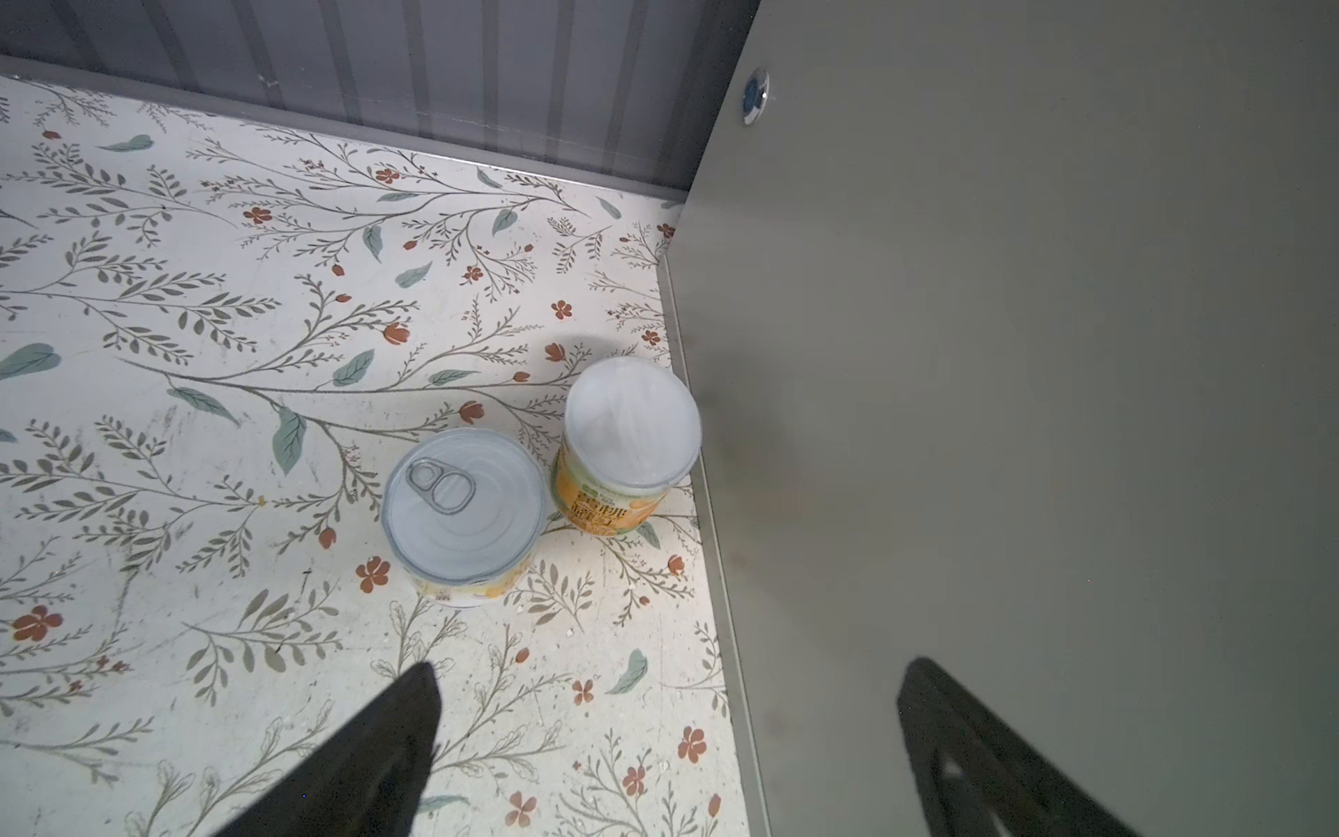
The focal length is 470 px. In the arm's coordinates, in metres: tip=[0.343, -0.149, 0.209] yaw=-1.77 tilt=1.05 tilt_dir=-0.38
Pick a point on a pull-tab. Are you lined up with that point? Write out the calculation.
Pull-tab: at (425, 475)
Going straight down, the gripper lands at: (557, 717)
Offset right in the image: about -0.081 m
Offset up in the image: about 0.094 m
Image right, in the arm's axes = (cos(yaw), sin(yaw)) = (cos(-1.77), sin(-1.77)) = (-0.198, -0.980)
Image up, in the arm's axes = (-sin(yaw), cos(yaw)) = (0.980, -0.198)
Move = offset right * image right + offset up * image up = -0.081 * (-0.198, -0.980) + 0.094 * (0.980, -0.198) = (0.108, 0.061) m
Goal = tip + move = (0.343, -0.149) + (0.108, 0.061) = (0.451, -0.088) m
Length of the move = sqrt(0.108^2 + 0.061^2) = 0.124 m
Lined up (within 0.02 m)? 0.124 >= 0.02, so no
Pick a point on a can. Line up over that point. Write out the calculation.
Can: at (467, 507)
Going straight down, the gripper lands at: (557, 717)
Offset right in the image: about -0.059 m
Offset up in the image: about 0.081 m
Image right, in the arm's axes = (cos(yaw), sin(yaw)) = (cos(-1.77), sin(-1.77)) = (-0.198, -0.980)
Image up, in the arm's axes = (-sin(yaw), cos(yaw)) = (0.980, -0.198)
Move = offset right * image right + offset up * image up = -0.059 * (-0.198, -0.980) + 0.081 * (0.980, -0.198) = (0.091, 0.042) m
Goal = tip + move = (0.343, -0.149) + (0.091, 0.042) = (0.434, -0.107) m
Length of the move = sqrt(0.091^2 + 0.042^2) = 0.100 m
Already lined up (within 0.02 m)? 0.100 >= 0.02, so no
